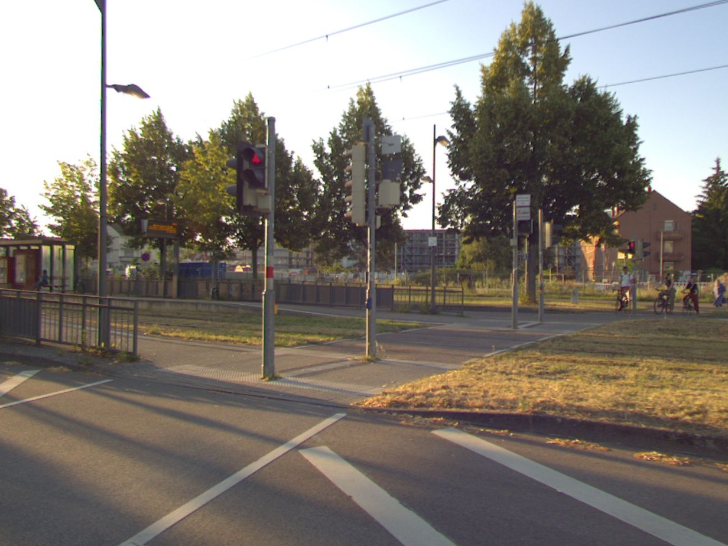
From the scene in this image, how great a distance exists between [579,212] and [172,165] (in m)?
30.7

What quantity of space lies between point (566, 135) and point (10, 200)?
1281 inches

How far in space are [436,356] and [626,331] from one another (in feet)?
22.1

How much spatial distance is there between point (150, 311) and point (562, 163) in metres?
19.4

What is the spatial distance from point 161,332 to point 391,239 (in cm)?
2162

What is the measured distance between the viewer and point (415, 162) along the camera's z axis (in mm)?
34977

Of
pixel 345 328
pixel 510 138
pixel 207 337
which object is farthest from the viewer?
pixel 510 138

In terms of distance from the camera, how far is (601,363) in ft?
29.6

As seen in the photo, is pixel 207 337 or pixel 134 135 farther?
pixel 134 135

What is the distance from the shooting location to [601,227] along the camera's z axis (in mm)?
30042

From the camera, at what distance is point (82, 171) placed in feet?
103

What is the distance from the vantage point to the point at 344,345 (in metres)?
12.5

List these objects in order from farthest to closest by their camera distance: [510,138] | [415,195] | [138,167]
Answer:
1. [138,167]
2. [415,195]
3. [510,138]

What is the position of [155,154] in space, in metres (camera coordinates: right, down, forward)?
(-15.61, -8.71, 45.28)

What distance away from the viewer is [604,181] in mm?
29730

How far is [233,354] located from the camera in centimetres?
1051

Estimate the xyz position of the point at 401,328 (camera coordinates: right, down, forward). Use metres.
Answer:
(1.02, 1.43, 15.68)

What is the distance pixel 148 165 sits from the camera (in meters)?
44.3

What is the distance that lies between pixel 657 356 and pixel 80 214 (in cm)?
2948

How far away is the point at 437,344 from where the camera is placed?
12.3 meters

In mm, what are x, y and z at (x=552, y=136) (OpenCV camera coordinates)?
(8934, -6278, 27225)

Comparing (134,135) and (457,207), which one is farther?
(134,135)

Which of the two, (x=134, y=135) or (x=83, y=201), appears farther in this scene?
(x=134, y=135)
